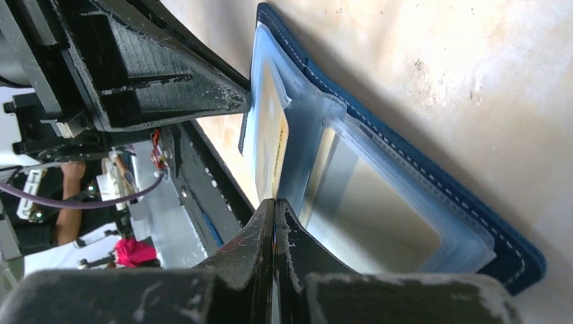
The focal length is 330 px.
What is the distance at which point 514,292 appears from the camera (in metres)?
0.090

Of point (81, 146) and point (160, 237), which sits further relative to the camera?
point (160, 237)

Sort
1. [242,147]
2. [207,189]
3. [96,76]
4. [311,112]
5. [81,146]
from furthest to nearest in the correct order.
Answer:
[81,146]
[207,189]
[242,147]
[96,76]
[311,112]

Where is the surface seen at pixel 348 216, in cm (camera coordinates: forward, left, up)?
(13.0, -2.4, -2.1)

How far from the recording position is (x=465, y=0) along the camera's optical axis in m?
0.086

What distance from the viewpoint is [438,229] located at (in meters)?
0.098

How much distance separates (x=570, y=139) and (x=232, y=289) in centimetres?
8.0

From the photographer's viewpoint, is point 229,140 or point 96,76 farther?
point 229,140

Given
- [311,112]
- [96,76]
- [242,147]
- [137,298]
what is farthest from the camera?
[242,147]

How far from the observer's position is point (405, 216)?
0.106 m

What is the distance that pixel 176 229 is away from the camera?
53.5 cm

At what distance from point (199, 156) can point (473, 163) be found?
0.930 ft

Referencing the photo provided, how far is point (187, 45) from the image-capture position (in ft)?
0.587

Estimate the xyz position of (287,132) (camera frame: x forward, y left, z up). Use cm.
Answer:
(12.7, 0.0, 1.1)

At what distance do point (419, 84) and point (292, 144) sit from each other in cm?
5.5

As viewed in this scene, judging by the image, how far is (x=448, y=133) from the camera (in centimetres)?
9.9

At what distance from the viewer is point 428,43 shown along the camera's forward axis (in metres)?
0.098

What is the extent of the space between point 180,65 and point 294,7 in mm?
66

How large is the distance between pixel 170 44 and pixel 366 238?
13.1 centimetres

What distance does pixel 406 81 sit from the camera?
10.7 cm

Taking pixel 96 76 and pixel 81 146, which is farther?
pixel 81 146

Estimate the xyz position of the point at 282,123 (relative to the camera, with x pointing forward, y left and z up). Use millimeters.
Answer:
(130, 2, 15)

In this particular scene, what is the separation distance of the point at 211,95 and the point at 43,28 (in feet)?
0.271
